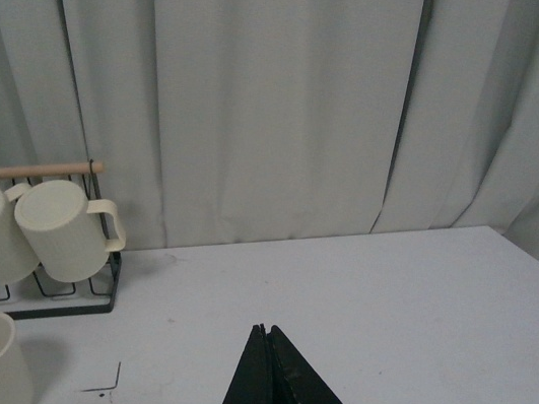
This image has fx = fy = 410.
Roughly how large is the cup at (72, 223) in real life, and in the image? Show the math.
Physical size: about 11.6 cm
Endpoints: (47, 182), (99, 268)
Apparent size = sqrt((99 - 47)^2 + (268 - 182)^2) = 100 px
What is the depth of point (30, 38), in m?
0.44
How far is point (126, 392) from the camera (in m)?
0.41
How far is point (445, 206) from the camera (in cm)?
65.3
